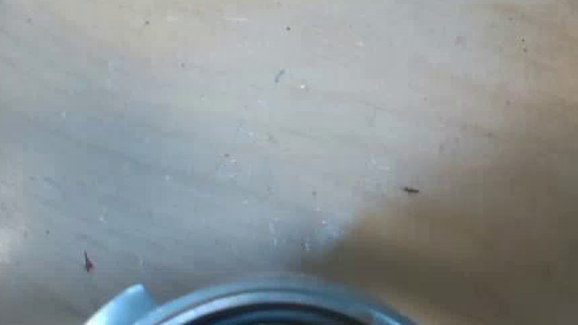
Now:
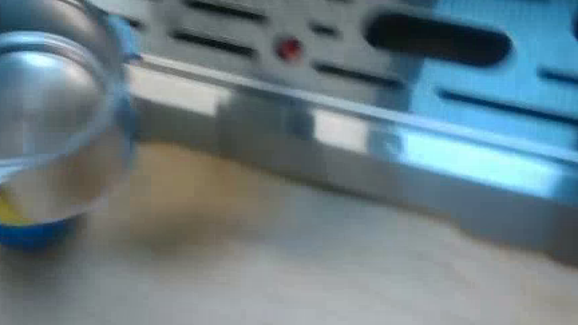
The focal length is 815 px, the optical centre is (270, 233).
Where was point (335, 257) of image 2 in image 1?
[375, 22]
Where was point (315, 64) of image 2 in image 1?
out of view
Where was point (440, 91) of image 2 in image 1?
out of view
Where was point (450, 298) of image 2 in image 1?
[551, 77]
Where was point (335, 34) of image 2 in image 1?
out of view
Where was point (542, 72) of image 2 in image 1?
out of view
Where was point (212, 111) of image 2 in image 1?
out of view
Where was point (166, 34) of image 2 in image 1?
out of view
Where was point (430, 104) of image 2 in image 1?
out of view
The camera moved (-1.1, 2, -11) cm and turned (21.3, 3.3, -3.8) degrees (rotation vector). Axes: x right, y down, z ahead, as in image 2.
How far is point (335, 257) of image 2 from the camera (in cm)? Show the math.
Same point in image 1: (375, 22)
Lens distortion: small
Without the rotation = (375, 22) rotated by (-21.3, -3.3, 3.8) degrees = (329, 336)
Shift in y = 336 - 257 = 79 px
Pixels from centre = 336 - 233 = 103 px
Depth = (focal length · move down - pixels from centre · move ahead) / shift = (815 · 2 - 103 · (-11)) / 79 = (1630 - (-1133)) / 79 = 2763 / 79 = 35.0 cm
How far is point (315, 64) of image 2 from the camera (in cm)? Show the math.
Same point in image 1: out of view, so can't triangulate
Estimated depth ≈ 31.6 cm
